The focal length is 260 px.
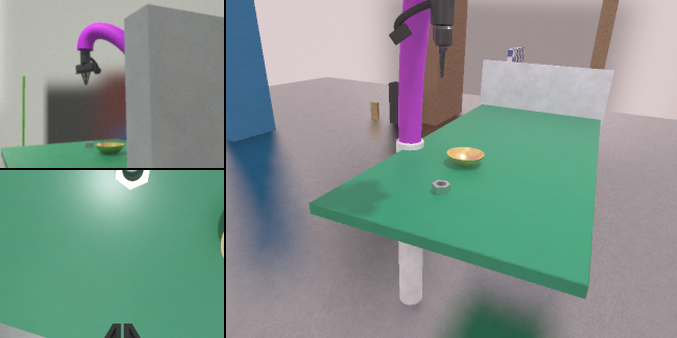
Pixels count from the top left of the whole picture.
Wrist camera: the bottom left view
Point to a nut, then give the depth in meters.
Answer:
(137, 178), 0.325 meters

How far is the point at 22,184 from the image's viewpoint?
343 mm

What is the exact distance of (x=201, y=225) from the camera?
37.2 cm

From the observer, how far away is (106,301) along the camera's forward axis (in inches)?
17.47

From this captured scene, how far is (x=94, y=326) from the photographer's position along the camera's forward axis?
0.47m
